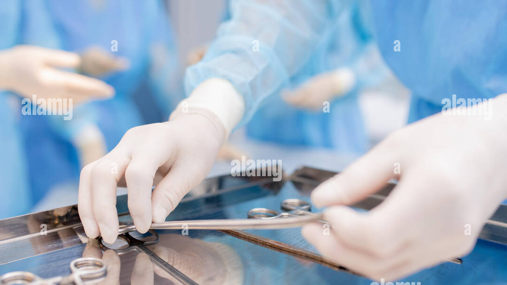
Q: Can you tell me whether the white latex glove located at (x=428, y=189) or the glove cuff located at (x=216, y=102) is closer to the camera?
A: The white latex glove
